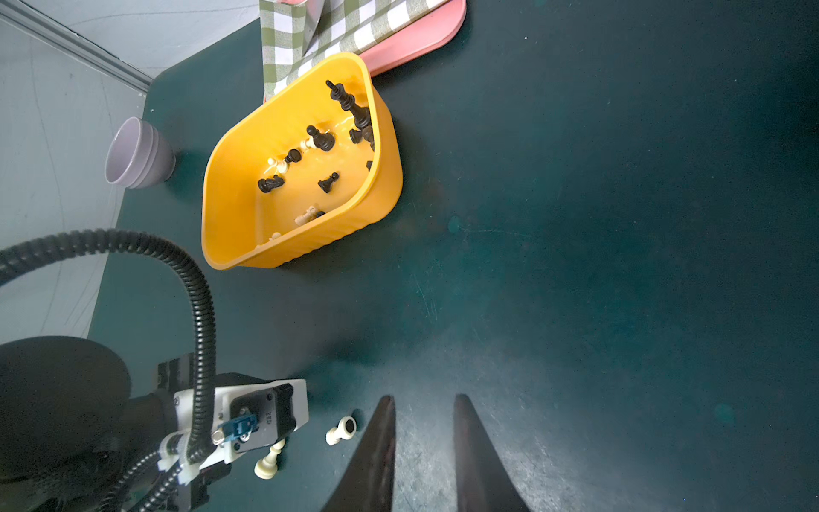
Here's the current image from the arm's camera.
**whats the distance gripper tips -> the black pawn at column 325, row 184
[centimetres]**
I'd put it at 29.6 centimetres.

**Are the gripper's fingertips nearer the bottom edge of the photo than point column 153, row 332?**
Yes.

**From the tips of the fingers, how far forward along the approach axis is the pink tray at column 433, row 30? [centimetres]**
32.5 centimetres more.

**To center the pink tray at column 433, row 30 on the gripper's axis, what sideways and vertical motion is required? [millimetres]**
The alignment correction needed for the pink tray at column 433, row 30 in gripper coordinates is 17 millimetres to the right and 150 millimetres up.

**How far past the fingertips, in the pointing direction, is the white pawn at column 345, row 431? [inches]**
About 4.1 inches, forward only.

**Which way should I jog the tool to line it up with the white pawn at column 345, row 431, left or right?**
Left, I think.

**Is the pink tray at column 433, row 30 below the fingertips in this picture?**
No.

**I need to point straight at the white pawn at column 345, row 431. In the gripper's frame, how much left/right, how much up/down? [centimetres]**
Move 6.5 centimetres to the left and 16.9 centimetres down.

